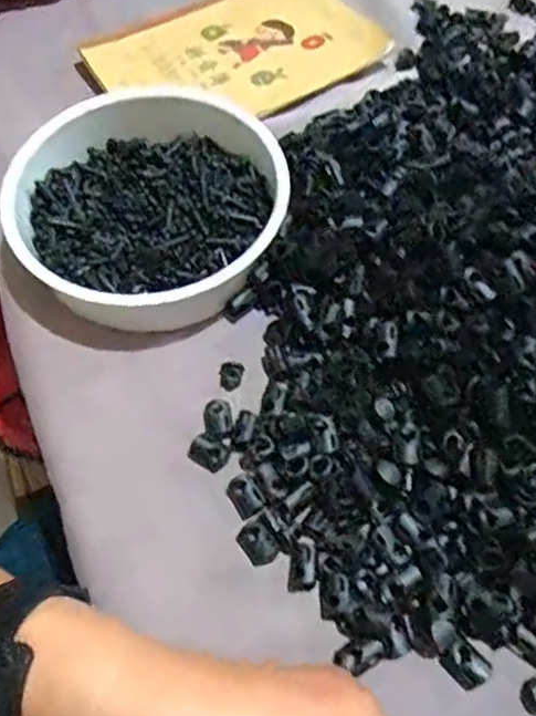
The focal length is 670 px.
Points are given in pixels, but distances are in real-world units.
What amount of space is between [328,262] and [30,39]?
0.36m

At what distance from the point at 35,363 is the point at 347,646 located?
0.22m

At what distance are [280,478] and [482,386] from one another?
108 millimetres

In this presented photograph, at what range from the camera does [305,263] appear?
38.2cm

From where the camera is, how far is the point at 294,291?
0.38 meters

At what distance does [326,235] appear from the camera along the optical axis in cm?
38.3

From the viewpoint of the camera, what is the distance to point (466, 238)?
353 millimetres

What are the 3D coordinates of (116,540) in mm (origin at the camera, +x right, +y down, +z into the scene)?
(-73, 88, 324)

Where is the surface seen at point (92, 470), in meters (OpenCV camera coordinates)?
(-0.090, 0.058, 0.342)

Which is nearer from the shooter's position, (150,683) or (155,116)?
(150,683)

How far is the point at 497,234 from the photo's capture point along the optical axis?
350 mm

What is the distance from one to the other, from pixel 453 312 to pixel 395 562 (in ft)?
0.41

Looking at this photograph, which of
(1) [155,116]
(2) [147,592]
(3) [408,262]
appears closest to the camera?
(2) [147,592]

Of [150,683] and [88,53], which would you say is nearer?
[150,683]

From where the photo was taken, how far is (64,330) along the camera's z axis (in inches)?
15.14

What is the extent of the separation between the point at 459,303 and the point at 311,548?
142mm

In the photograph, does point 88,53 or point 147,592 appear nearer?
point 147,592

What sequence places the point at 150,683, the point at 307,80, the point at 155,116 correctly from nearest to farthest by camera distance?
the point at 150,683, the point at 155,116, the point at 307,80

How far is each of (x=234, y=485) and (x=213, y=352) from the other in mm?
80

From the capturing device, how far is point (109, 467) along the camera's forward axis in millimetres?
345

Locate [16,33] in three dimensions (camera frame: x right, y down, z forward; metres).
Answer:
(-0.210, -0.270, 0.551)

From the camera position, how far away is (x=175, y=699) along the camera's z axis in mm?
226

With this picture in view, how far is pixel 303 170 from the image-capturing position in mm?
412
